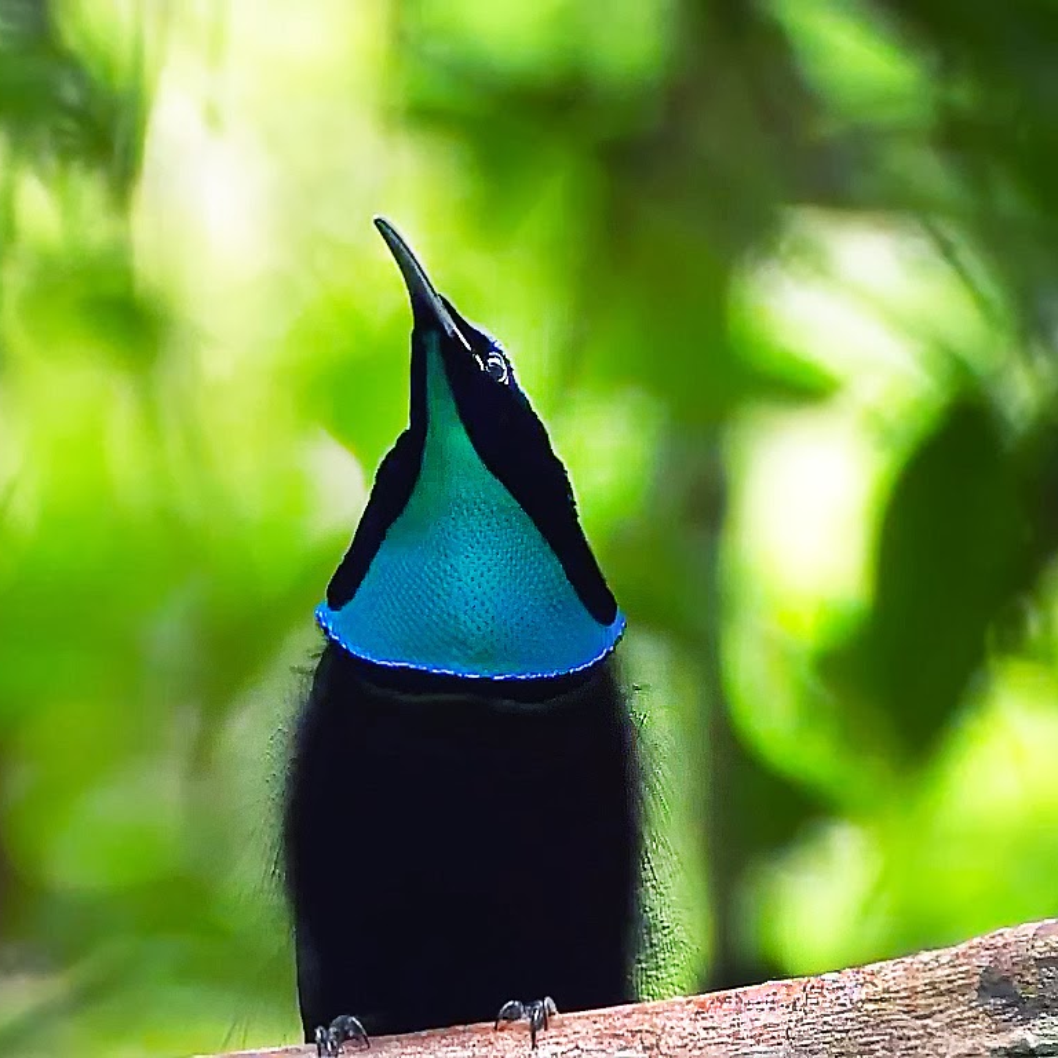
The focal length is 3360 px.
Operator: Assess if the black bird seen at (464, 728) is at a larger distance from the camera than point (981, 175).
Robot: no
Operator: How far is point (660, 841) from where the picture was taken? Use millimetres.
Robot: That's 1017 millimetres.
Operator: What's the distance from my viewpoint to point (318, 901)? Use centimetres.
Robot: The camera is 110.0 centimetres from point (318, 901).
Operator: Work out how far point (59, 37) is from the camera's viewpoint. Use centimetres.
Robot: 145.6 centimetres, roughly.
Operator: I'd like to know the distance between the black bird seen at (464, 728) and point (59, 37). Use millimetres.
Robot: It's about 534 millimetres.
